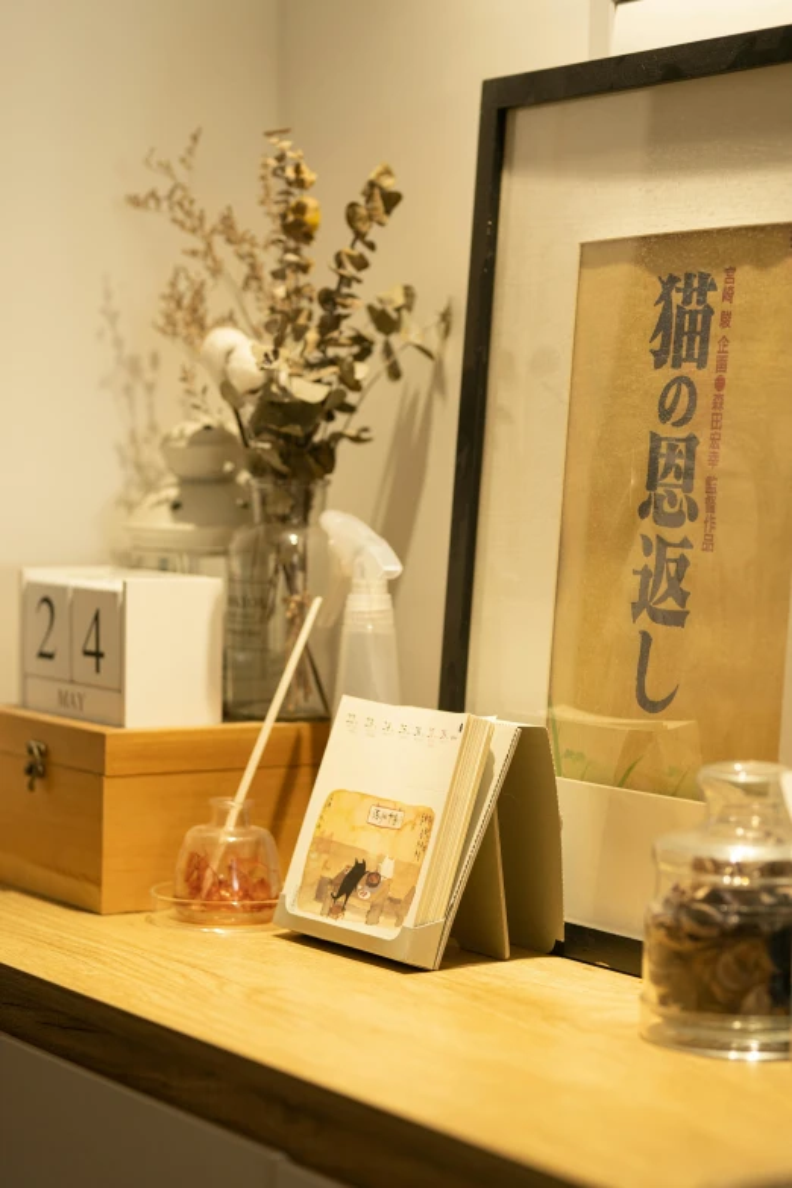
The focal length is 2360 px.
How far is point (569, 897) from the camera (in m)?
1.630
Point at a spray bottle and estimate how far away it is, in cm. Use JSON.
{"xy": [364, 612], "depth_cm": 172.6}
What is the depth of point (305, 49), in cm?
199.3
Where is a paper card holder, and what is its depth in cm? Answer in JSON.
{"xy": [487, 876], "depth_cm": 159.0}
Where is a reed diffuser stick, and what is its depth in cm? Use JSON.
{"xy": [261, 741], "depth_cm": 171.8}
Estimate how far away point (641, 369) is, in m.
1.606
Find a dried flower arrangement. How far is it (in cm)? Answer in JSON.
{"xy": [282, 311], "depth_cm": 177.9}
